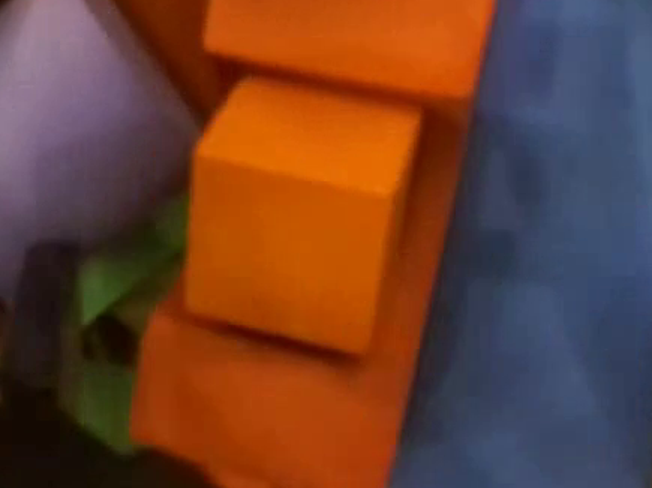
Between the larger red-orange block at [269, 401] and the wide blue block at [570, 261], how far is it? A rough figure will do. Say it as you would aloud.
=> forty-seven millimetres
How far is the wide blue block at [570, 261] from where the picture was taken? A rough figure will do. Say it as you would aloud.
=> one hundred sixty-one millimetres
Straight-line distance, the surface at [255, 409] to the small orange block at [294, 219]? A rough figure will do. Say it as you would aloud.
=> thirty millimetres
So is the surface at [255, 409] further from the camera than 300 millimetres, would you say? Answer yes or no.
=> no
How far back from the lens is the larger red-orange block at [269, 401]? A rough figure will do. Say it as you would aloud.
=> one hundred fifty-three millimetres
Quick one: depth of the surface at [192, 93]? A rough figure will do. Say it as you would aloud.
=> one hundred sixty-one millimetres
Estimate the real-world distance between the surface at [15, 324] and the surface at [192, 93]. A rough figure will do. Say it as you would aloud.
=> forty-nine millimetres
